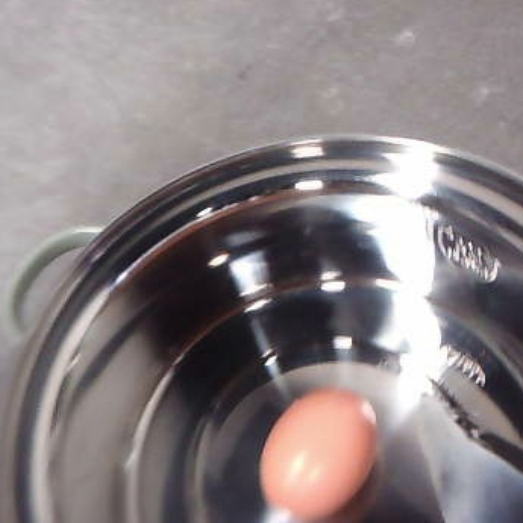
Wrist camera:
**Question:** How far apart are the fingertips and the egg @ (319, 455)? Tell me briefly.
**Answer:** The distance from the fingertips to the egg @ (319, 455) is 15 centimetres.

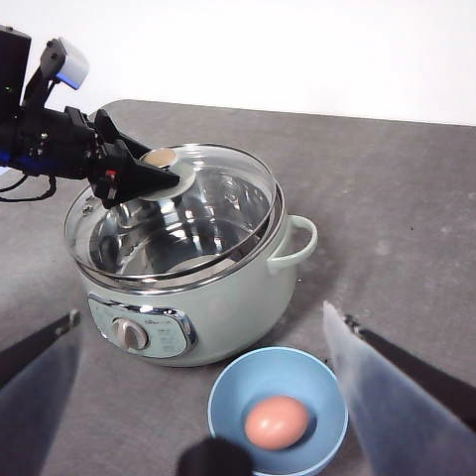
**Question:** How far apart are the fingertips and the egg @ (276, 421)? Tell me briefly.
**Answer:** The distance from the fingertips to the egg @ (276, 421) is 30 centimetres.

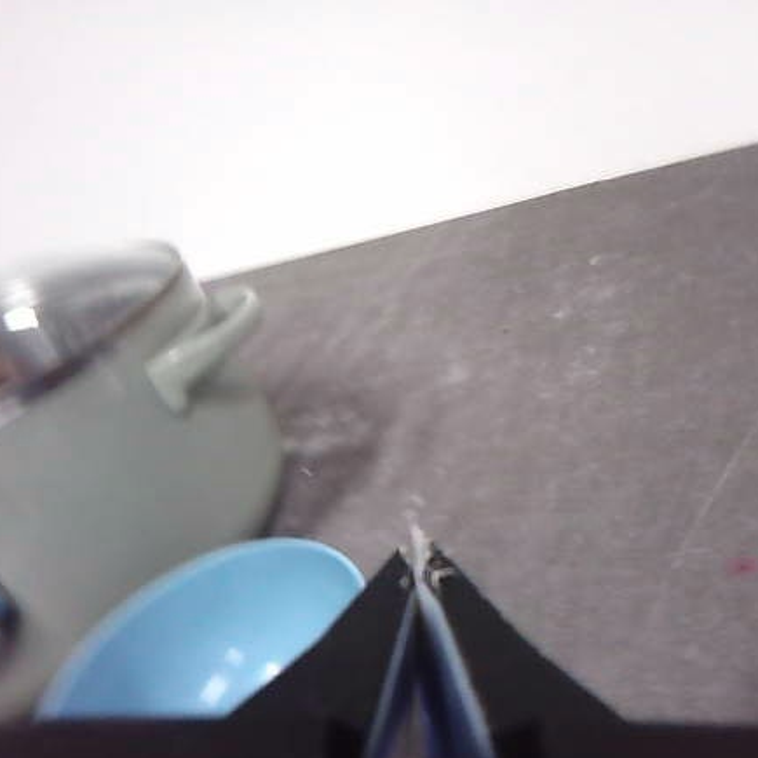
**Question:** How far apart are the fingertips and the blue plate @ (206, 635)? Tell me briefly.
**Answer:** The distance from the fingertips to the blue plate @ (206, 635) is 20 centimetres.

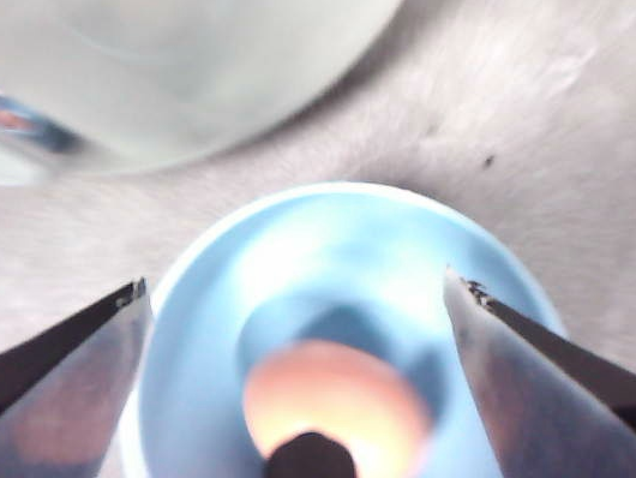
**Question:** How far apart are the fingertips and the brown egg @ (329, 388)? Tell me briefly.
**Answer:** The distance from the fingertips to the brown egg @ (329, 388) is 4 centimetres.

